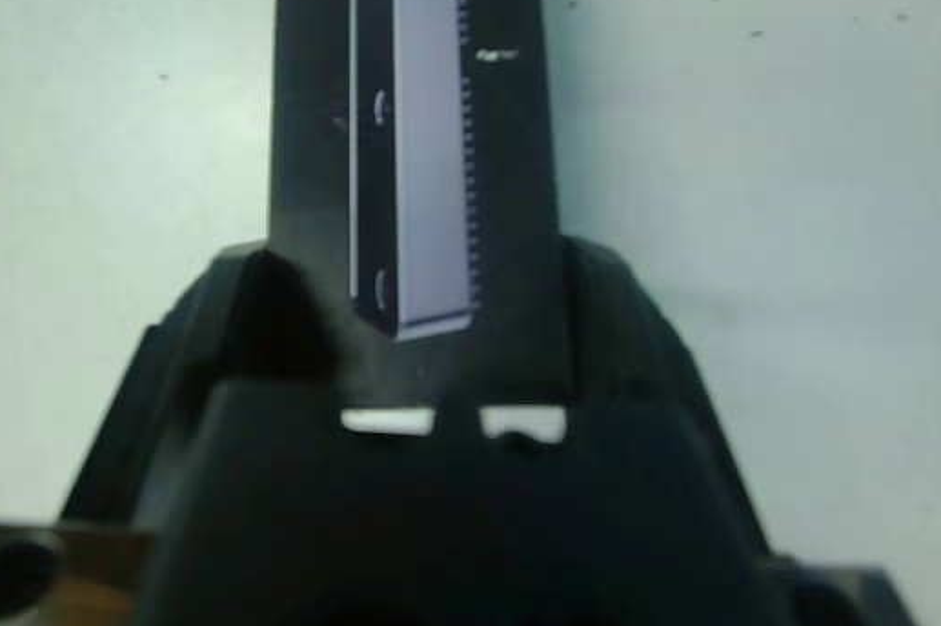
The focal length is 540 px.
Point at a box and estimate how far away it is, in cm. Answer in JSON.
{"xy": [412, 212], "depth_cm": 10.0}
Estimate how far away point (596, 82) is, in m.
0.149
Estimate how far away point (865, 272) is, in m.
0.142
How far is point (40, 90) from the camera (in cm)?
17.9
